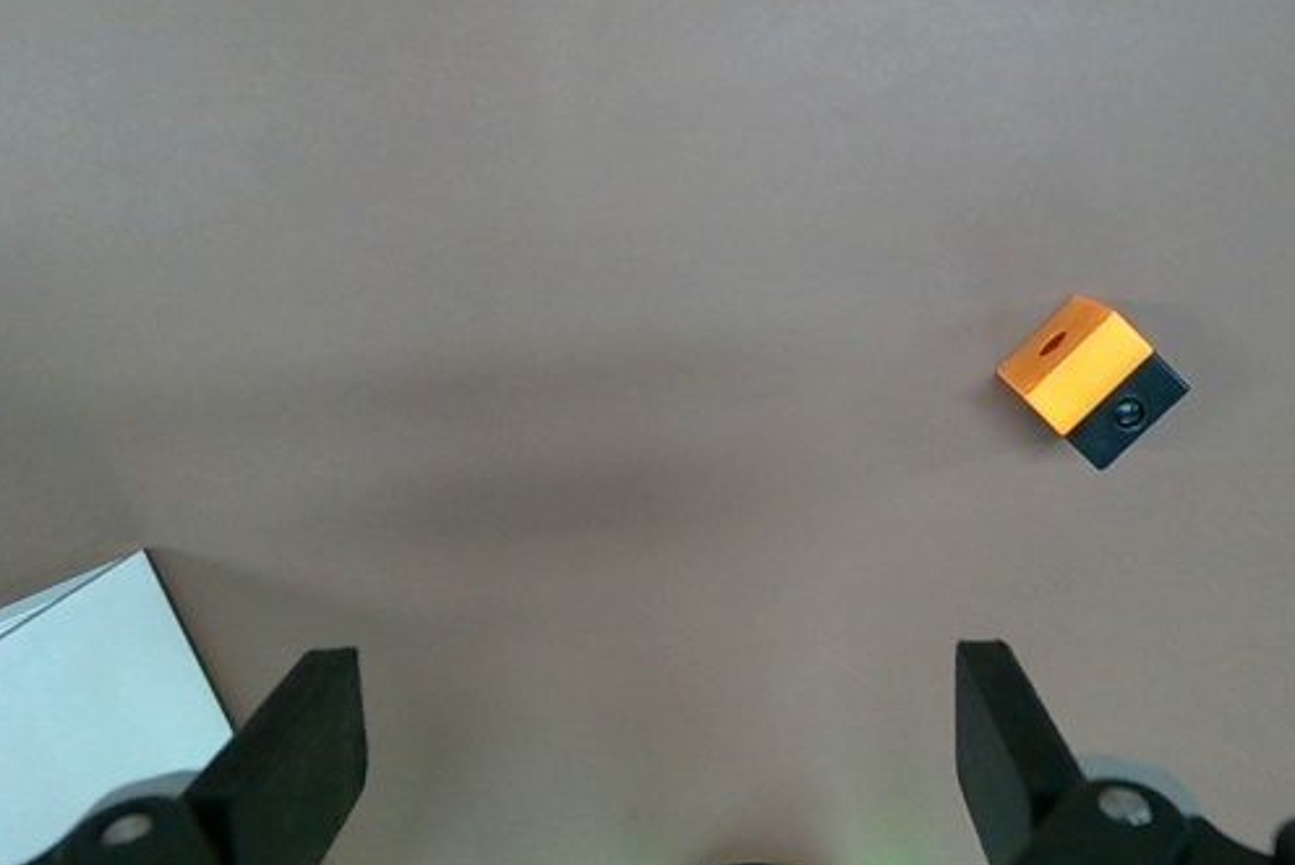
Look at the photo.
Ignore everything else; how wide is the block @ 1090,369? Answer in meters.
0.088 m.
What is the depth value of the block @ 1090,369? Answer in meters.
0.577 m.
